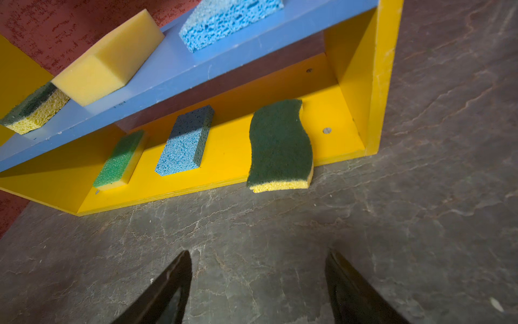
Relative to the TCP, is the scourer at (281, 169) off to the right? Reply YES or NO. YES
Determine the left-right offset of the blue sponge at (218, 17) from the fingertips. Report lengths in centimeters. Leave out the unit. Count right as positive. -2
Is the blue sponge at (218, 17) beyond where the jaws end up after a 20 cm advance along their pointing direction? Reply YES or NO. NO
I'd like the distance from the camera to the scourer at (281, 169). Report lengths in centimeters. Leave out the unit. 19
